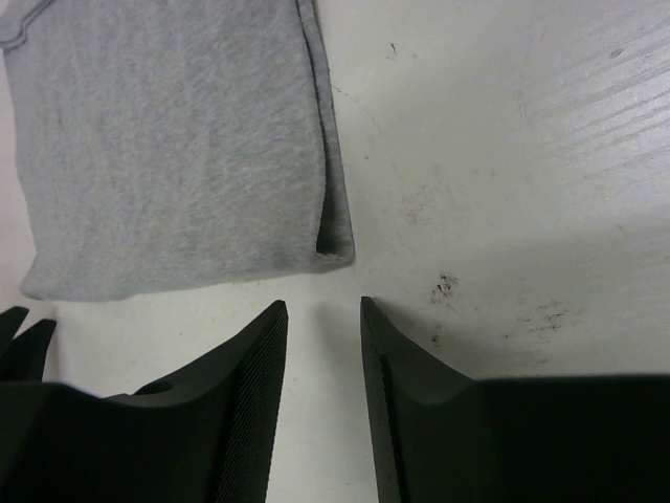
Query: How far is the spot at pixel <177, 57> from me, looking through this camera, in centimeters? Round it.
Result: around 21 cm
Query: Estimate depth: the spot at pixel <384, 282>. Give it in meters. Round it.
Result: around 0.15 m
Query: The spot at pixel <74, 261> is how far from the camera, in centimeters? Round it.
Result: around 33 cm
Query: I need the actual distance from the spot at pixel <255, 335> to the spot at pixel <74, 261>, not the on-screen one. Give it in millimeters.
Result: around 291 mm
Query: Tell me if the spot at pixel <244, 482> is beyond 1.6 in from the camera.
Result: yes
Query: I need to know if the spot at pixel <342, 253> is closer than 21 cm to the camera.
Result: yes
